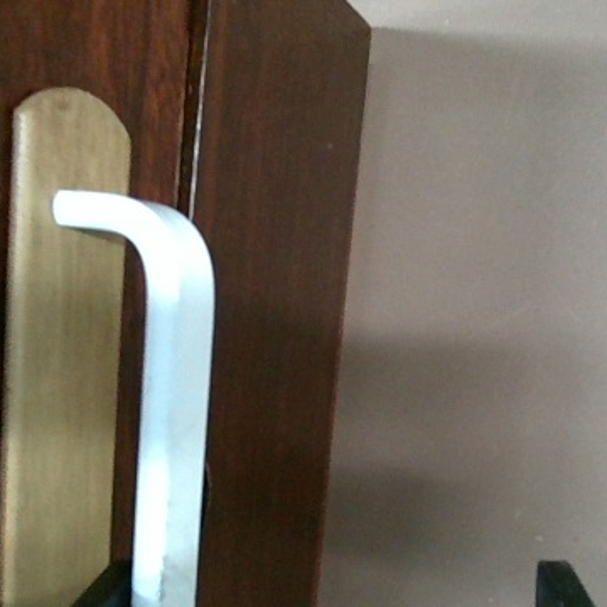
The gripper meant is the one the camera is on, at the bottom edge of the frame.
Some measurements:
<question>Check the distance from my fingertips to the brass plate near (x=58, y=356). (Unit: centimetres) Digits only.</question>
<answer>8.9</answer>
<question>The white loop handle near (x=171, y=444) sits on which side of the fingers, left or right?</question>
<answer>left</answer>
